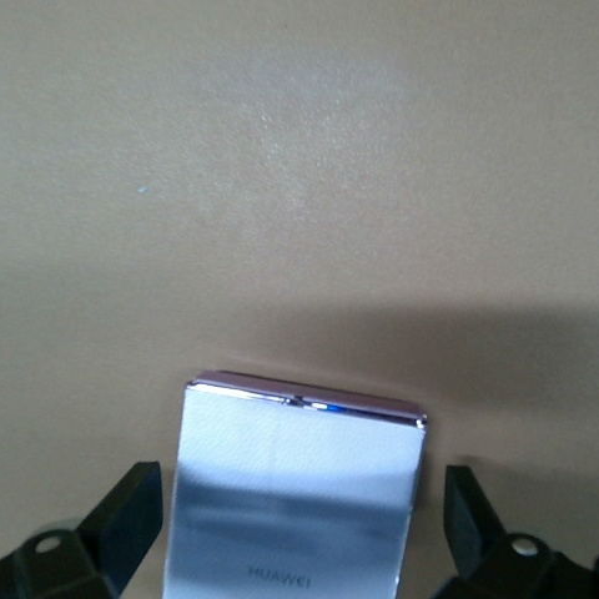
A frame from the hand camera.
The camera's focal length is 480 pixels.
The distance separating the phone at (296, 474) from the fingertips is 2.3 cm.
